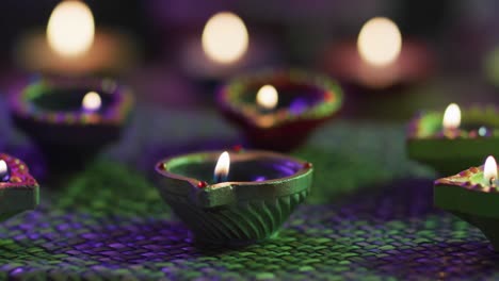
How long is the green clay diya lamp seen at (234, 193), measured along its longest visible side? Round it. Write numbers in words. seven centimetres
Report the depth value at the small orange flame seen at (222, 166). Round it. Write numbers in words. sixty-five centimetres
